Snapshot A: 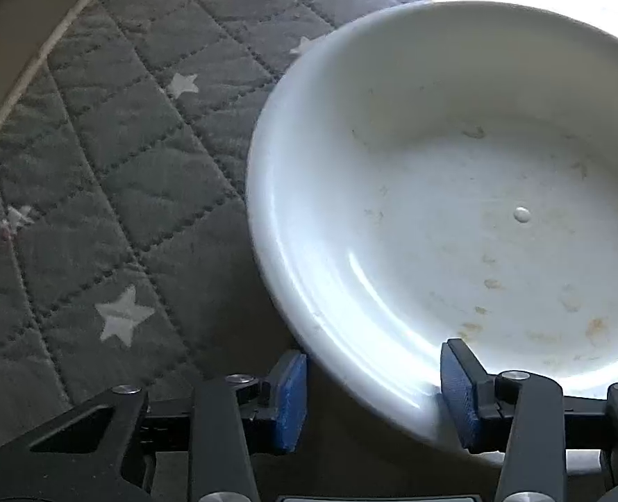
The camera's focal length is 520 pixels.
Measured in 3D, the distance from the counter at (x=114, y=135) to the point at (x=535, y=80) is 0.21 metres.
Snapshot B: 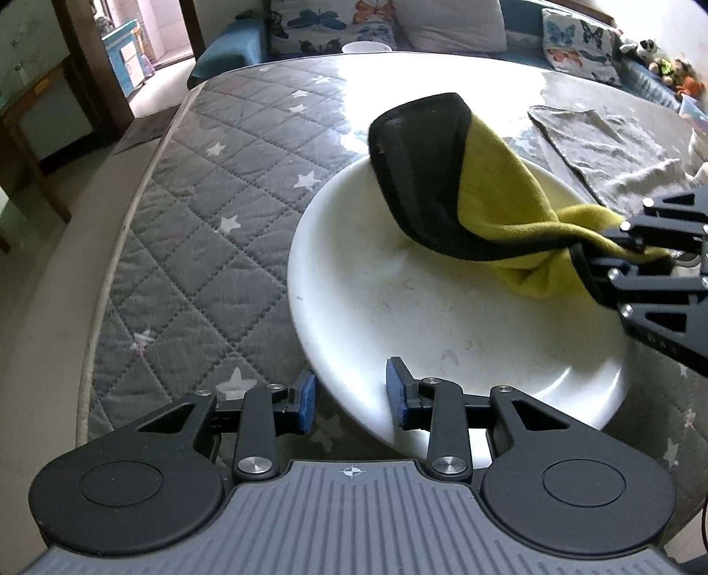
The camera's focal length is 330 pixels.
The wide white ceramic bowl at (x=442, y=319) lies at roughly 0.20 metres from the camera.
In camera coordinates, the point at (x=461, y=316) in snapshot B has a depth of 0.20 metres.
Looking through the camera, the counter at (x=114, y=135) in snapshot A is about 0.25 metres away.
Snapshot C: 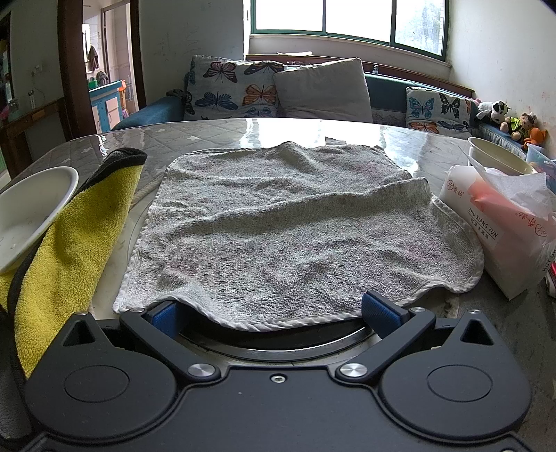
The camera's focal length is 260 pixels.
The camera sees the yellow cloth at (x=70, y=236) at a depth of 0.15 metres.
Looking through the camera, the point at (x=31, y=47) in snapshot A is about 1.35 metres away.
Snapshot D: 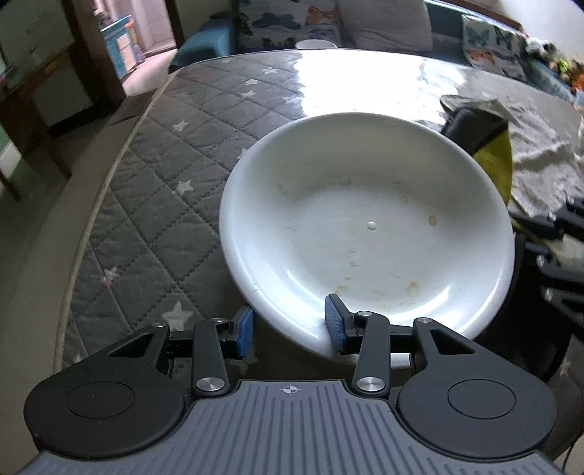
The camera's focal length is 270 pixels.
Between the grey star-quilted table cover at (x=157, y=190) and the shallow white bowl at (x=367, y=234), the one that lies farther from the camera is the grey star-quilted table cover.
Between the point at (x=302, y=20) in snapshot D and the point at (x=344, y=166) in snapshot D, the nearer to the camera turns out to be the point at (x=344, y=166) in snapshot D.
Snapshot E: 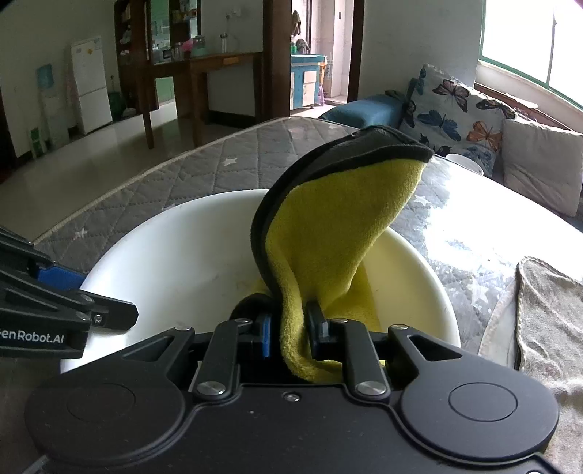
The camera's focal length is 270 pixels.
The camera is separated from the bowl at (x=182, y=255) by 0.19 metres.
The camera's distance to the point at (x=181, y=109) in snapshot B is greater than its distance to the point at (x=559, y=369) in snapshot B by 0.22 metres.
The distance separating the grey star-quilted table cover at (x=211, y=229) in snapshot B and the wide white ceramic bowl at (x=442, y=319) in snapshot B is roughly 0.19 metres.
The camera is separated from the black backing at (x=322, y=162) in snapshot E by 0.17 metres.
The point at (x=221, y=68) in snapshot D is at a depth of 0.42 metres.
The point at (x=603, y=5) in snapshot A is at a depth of 0.31 metres.
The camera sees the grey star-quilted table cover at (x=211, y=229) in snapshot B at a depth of 0.25 metres.
